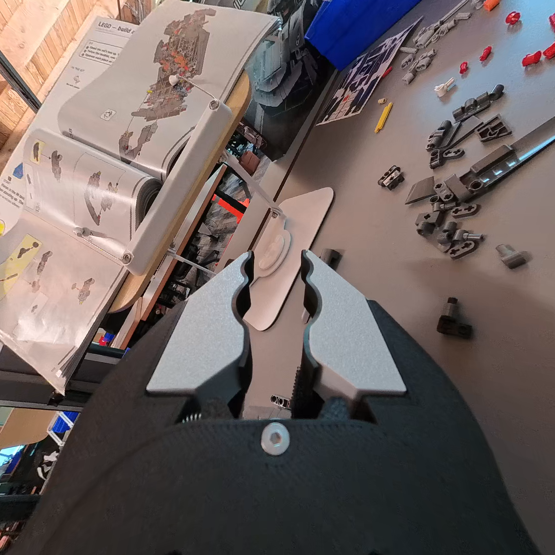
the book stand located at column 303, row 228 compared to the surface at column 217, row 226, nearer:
book stand located at column 303, row 228
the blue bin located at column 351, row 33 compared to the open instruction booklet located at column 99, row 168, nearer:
open instruction booklet
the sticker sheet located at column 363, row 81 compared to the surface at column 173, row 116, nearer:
surface at column 173, row 116
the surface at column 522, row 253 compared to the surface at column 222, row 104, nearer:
surface at column 522, row 253
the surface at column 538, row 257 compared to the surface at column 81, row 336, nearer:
surface at column 538, row 257
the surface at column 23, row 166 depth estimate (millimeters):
288
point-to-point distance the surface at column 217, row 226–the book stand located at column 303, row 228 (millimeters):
4450
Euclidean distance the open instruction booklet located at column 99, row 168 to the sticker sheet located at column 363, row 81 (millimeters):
435
